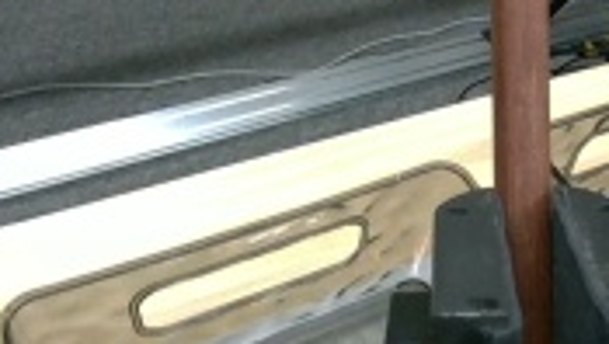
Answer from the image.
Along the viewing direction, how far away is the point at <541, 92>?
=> ~10.7 centimetres
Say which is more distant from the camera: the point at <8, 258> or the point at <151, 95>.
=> The point at <151, 95>
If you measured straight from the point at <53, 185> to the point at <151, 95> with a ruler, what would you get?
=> ~26.2 centimetres
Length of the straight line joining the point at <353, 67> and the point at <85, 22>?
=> ~49.2 centimetres
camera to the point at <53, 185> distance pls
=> ~118.5 centimetres
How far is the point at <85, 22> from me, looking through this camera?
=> ~148.9 centimetres
